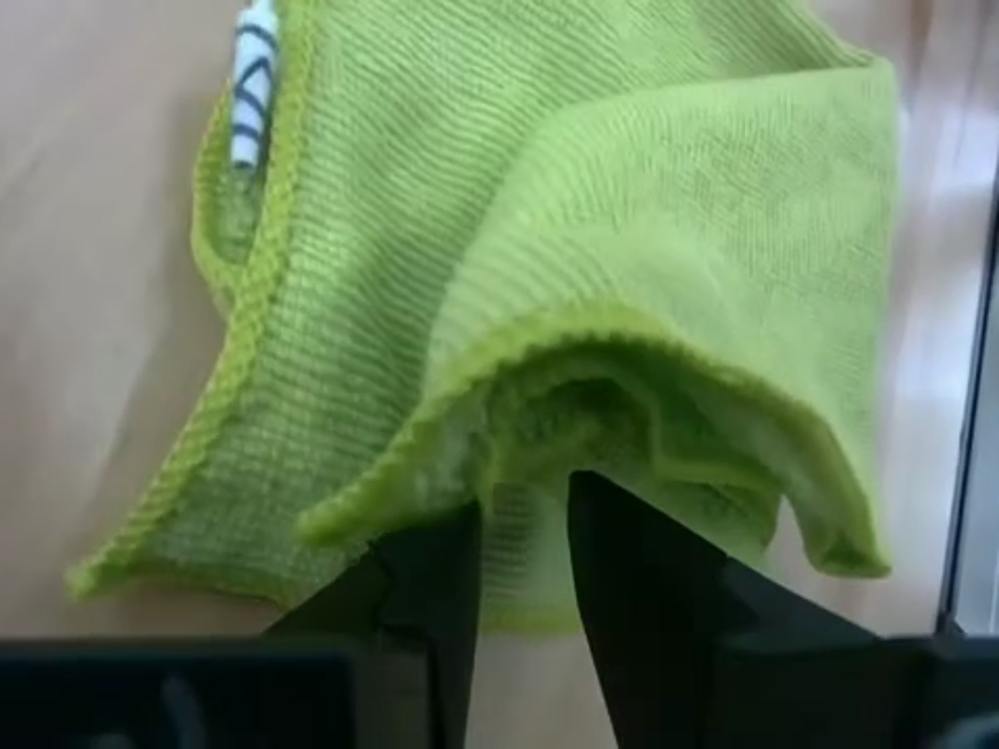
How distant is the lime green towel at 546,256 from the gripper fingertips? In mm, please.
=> 42 millimetres
